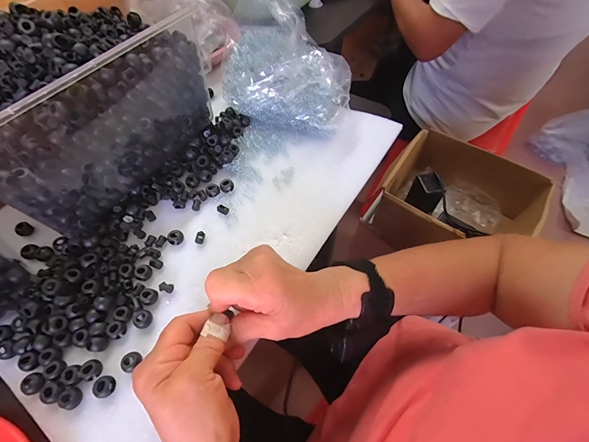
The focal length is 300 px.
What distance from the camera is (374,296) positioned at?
0.924 ft

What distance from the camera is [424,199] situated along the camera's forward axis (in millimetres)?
661

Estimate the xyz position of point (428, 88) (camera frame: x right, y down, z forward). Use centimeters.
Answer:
(33.1, -32.8, 74.0)

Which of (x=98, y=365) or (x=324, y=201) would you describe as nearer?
(x=98, y=365)

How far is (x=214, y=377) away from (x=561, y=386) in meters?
0.233

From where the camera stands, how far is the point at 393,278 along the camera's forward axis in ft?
0.973

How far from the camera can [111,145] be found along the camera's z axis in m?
0.327

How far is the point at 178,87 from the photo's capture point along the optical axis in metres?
0.369

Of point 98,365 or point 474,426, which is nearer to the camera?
point 474,426

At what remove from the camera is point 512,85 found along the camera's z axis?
66.6cm

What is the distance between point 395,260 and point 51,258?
385 mm

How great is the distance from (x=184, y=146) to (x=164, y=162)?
0.036 m

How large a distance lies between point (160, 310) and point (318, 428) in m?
0.271

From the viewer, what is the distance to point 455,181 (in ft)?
2.372

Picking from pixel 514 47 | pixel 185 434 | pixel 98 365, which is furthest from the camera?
pixel 514 47

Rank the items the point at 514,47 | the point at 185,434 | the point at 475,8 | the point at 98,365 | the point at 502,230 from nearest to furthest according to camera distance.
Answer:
1. the point at 185,434
2. the point at 98,365
3. the point at 475,8
4. the point at 514,47
5. the point at 502,230

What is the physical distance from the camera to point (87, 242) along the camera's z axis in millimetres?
331

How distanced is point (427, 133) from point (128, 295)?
654 mm

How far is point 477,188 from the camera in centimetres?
70.2

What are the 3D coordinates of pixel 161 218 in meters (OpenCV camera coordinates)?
(-0.165, -0.004, 0.371)

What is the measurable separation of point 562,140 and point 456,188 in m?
1.117

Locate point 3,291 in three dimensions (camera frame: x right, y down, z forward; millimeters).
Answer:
(-297, 72, 305)

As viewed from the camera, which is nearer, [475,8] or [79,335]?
[79,335]
